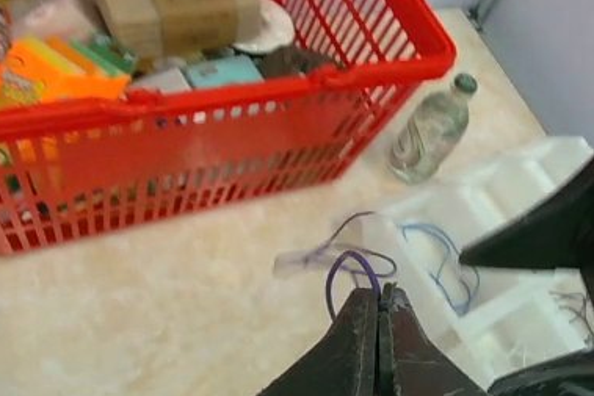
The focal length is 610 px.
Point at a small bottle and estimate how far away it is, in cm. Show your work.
Pixel: (439, 122)
Edges: (415, 112), (455, 143)
Size in the image = √((455 - 415)² + (143 - 112)²) = 51 px
True size ≈ 5.9 cm
Depth = focal length × true size / size in the image = 610 × 5.9 / 51 = 70.6 cm
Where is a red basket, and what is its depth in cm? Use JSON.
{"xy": [102, 165], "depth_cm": 49.0}
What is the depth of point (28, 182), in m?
0.469
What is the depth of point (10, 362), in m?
0.525
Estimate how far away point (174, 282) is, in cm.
61.6
